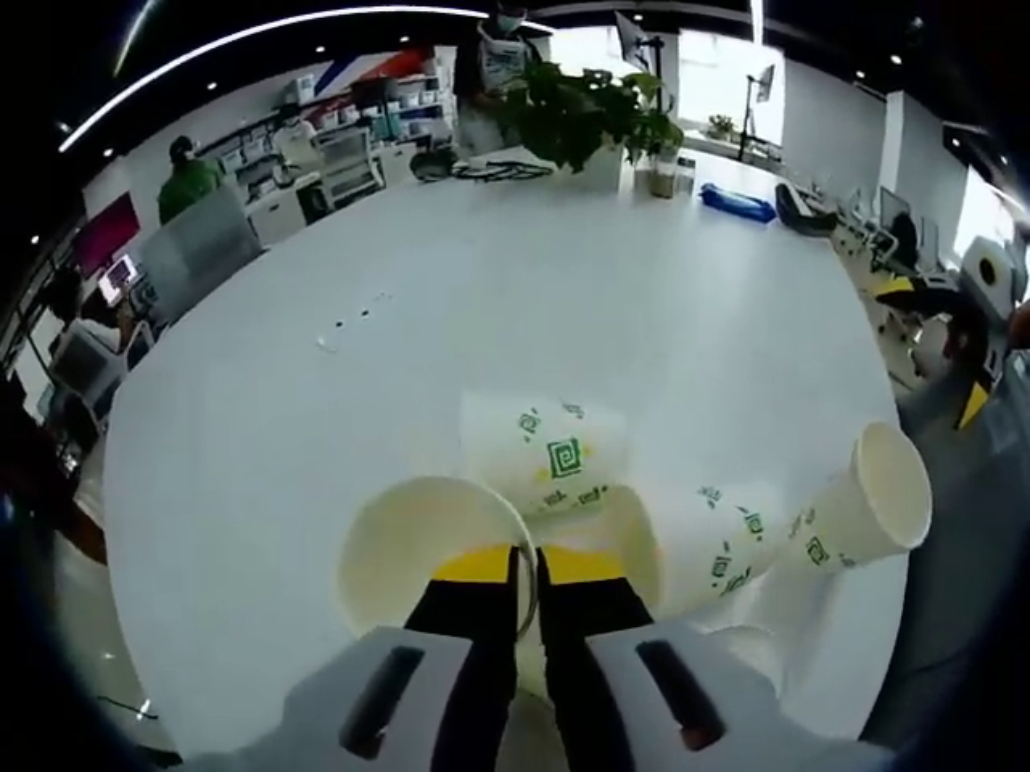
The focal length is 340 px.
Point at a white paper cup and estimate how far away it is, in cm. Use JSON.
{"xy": [549, 454], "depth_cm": 15.2}
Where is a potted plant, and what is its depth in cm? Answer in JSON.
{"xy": [576, 121], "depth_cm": 48.5}
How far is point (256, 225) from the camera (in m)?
1.641
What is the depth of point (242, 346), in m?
0.341
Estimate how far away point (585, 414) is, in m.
0.168
